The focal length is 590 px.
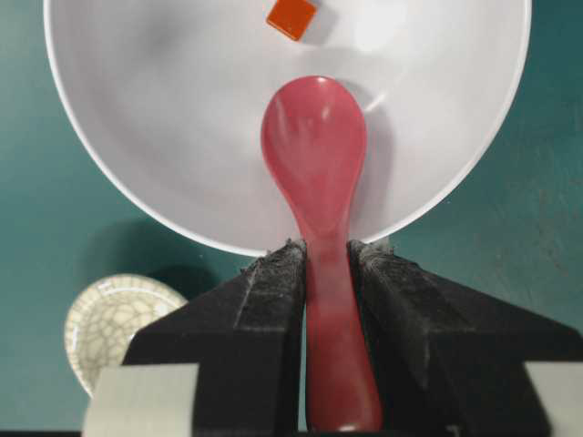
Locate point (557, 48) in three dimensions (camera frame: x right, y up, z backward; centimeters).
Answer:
(11.1, 7.3, -24.3)

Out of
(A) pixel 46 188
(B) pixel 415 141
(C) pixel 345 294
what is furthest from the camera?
(A) pixel 46 188

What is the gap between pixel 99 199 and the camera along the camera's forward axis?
271mm

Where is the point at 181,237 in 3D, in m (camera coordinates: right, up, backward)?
(-0.049, -0.005, -0.272)

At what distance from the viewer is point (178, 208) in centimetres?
20.4

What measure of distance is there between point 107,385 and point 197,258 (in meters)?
0.200

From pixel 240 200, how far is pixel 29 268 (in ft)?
0.418

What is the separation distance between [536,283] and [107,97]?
0.198m

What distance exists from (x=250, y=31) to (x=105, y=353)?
154mm

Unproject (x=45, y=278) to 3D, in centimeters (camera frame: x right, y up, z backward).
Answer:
(-11.5, -2.4, -28.1)

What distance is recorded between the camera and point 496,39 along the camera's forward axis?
0.620ft

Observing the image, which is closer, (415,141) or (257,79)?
(415,141)

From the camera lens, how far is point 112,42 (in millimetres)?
214

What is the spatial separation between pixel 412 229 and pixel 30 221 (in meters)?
0.176

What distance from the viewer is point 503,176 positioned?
0.256 metres

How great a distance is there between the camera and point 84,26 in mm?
204

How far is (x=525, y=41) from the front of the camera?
180 millimetres

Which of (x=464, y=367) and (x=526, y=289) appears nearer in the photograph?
(x=464, y=367)

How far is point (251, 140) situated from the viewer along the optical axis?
236 millimetres

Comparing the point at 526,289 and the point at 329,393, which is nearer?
the point at 329,393

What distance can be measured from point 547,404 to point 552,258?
0.208 m

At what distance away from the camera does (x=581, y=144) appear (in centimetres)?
25.0

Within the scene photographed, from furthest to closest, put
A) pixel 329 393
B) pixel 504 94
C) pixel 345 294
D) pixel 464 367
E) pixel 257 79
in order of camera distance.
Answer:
pixel 257 79 > pixel 504 94 > pixel 345 294 > pixel 329 393 > pixel 464 367
